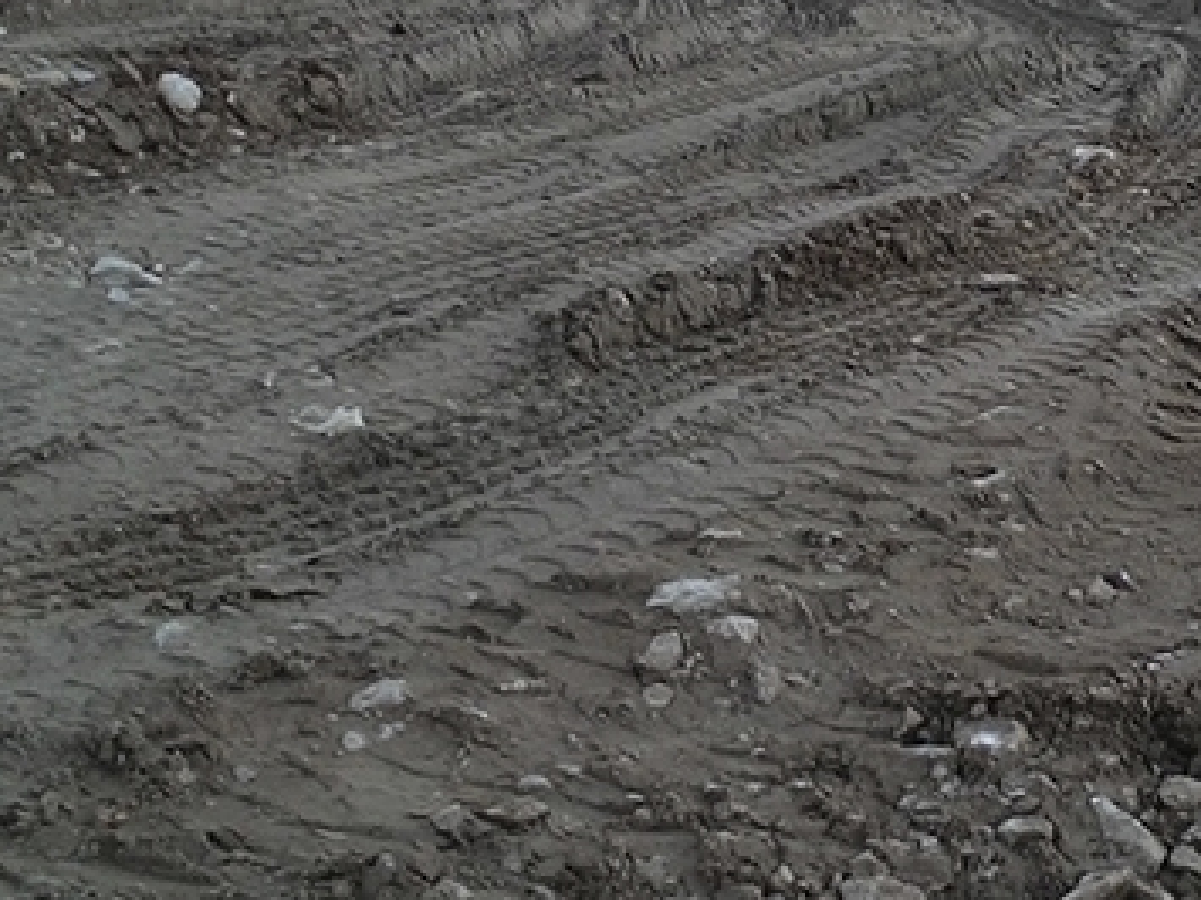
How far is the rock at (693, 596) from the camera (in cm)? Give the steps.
Edges: (645, 602), (740, 595)
Real size: about 23.3 cm
Apparent size = sqrt((740 - 645)^2 + (602 - 595)^2) = 95 px
Focal length: about 2340 px
Depth = focal length * real size / apparent size = 2340 * 23.3 / 95 = 573.9 cm
